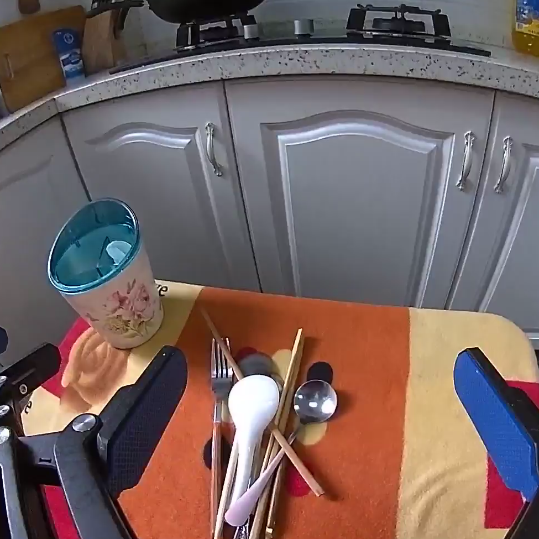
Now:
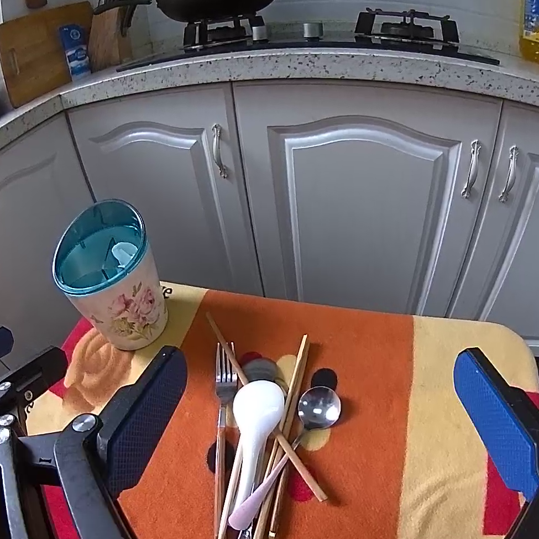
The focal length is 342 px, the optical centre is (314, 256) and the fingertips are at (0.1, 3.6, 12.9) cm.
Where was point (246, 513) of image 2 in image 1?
[243, 509]
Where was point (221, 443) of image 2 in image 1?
[217, 438]
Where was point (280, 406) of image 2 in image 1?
[275, 400]
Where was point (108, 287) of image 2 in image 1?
[102, 284]
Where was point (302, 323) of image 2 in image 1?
[297, 317]
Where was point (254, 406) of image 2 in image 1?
[249, 401]
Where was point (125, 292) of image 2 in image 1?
[120, 289]
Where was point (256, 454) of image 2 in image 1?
[251, 449]
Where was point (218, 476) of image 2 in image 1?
[214, 472]
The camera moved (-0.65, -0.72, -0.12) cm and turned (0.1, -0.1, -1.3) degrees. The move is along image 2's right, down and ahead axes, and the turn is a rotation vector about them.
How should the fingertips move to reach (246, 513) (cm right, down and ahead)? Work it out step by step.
Same point in image 1: (243, 509)
Lens distortion: too large to triangulate
Depth by eye: about 21.8 cm
Right of the camera: about -5.6 cm
Down from the camera: about 21.2 cm
Offset = (right, down, depth) - fingertips = (-5.6, 21.2, 21.8) - (0.1, 3.6, 12.9) = (-5.7, 17.6, 8.9) cm
Between the fingers? no
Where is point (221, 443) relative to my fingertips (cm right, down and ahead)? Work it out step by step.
Same point in image 1: (217, 438)
Lens distortion: too large to triangulate
Depth by eye: about 27.4 cm
Right of the camera: about -8.6 cm
Down from the camera: about 17.3 cm
Offset = (right, down, depth) - fingertips = (-8.6, 17.3, 27.4) - (0.1, 3.6, 12.9) = (-8.7, 13.7, 14.5) cm
Between the fingers? no
